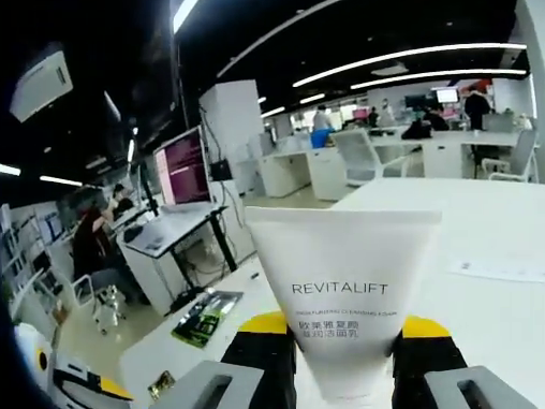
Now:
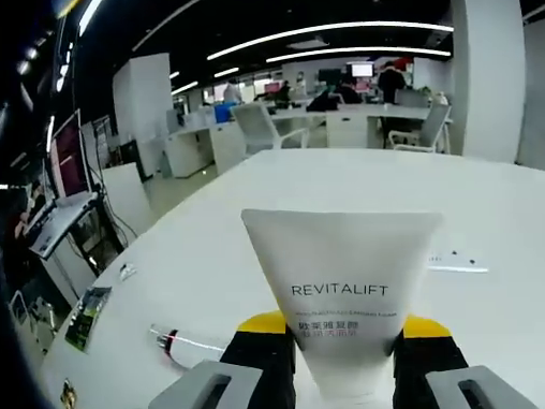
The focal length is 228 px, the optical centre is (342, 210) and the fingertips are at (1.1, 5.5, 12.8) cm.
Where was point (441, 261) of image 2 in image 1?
[524, 278]
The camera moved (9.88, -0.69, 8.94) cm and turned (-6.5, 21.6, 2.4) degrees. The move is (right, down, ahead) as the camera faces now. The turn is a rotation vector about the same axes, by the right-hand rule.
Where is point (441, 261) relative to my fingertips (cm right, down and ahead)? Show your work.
Same point in image 1: (524, 278)
Lens distortion: too large to triangulate
Depth: about 32.0 cm
Right of the camera: about 15.1 cm
Down from the camera: about 7.8 cm
From the fingertips = (right, down, depth) - fingertips = (15.1, 7.8, 32.0) - (1.1, 5.5, 12.8) = (14.0, 2.3, 19.2) cm
Between the fingers? no
